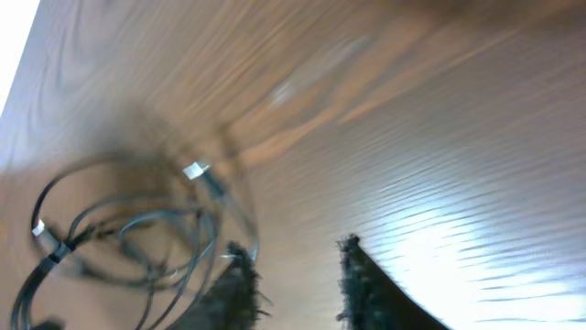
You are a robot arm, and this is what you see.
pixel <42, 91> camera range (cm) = 48
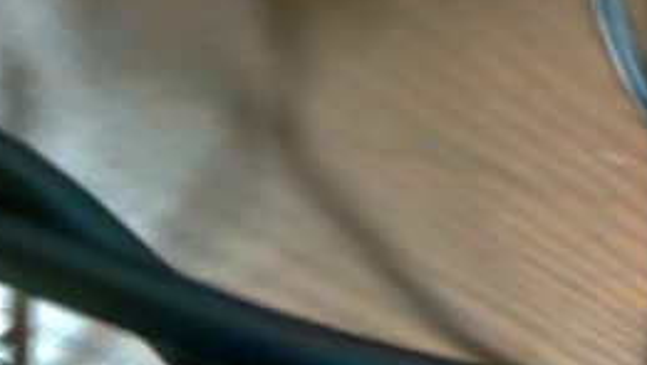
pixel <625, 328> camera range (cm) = 19
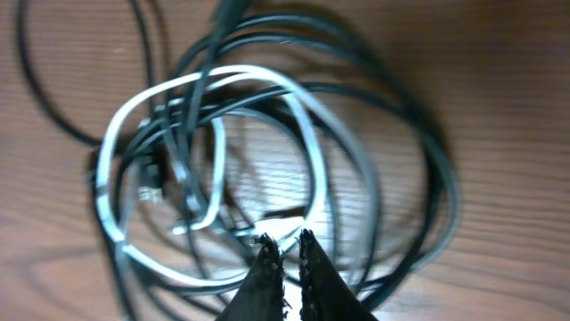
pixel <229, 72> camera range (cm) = 15
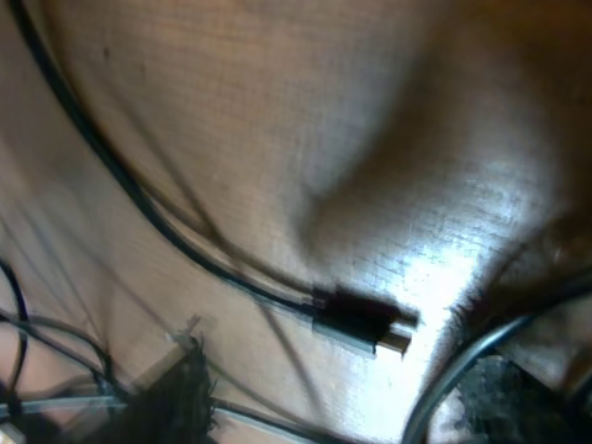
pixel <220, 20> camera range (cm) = 9
